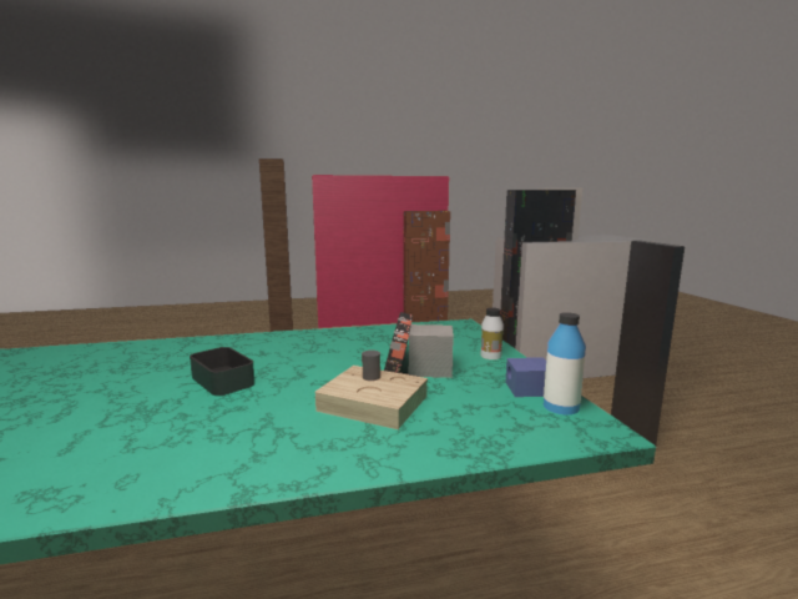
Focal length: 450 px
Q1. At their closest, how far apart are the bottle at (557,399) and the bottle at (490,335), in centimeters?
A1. 19.9 cm

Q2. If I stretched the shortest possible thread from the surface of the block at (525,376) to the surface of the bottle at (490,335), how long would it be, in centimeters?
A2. 12.0 cm

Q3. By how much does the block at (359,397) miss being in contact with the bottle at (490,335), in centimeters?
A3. 23.0 cm

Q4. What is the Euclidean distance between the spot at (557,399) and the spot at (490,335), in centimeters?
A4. 25.2 cm

